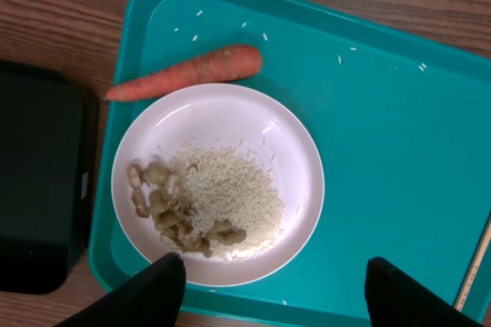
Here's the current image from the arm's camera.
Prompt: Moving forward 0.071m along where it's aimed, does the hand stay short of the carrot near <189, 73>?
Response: Yes.

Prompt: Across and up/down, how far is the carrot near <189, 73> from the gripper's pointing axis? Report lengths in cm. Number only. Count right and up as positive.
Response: [-6.8, 3.5]

